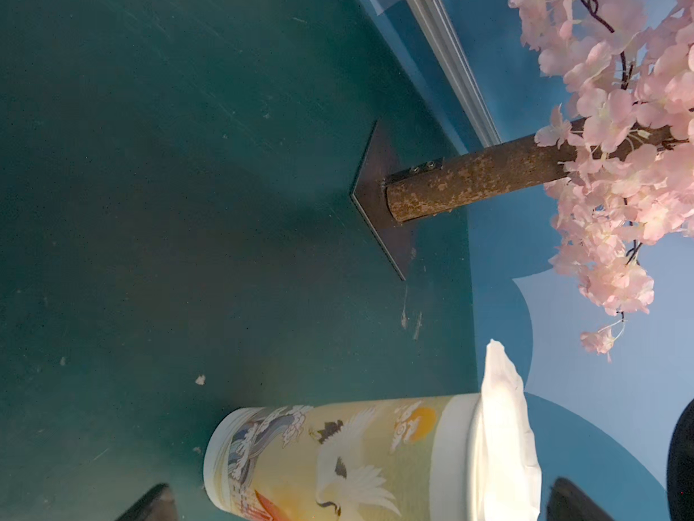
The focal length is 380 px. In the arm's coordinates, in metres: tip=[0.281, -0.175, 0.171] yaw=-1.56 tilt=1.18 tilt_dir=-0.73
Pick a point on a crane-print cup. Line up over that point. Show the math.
Crane-print cup: at (352, 477)
Going straight down, the gripper lands at: (67, 430)
Offset right in the picture ~ 0.067 m
Offset up in the picture ~ -0.018 m
Picture right, in the arm's axes = (cos(yaw), sin(yaw)) = (cos(-1.56), sin(-1.56)) = (0.011, -1.000)
Picture up, in the arm's axes = (-sin(yaw), cos(yaw)) = (1.000, 0.011)
Move = offset right * picture right + offset up * picture up = 0.067 * (0.011, -1.000) + (-0.018) * (1.000, 0.011) = (-0.017, -0.067) m
New position = tip + move = (0.281, -0.175) + (-0.017, -0.067) = (0.264, -0.242) m
Length of the move = sqrt((-0.017)**2 + (-0.067)**2) = 0.069 m
Lined up to begin with (within 0.02 m)? 0.069 >= 0.02, so no
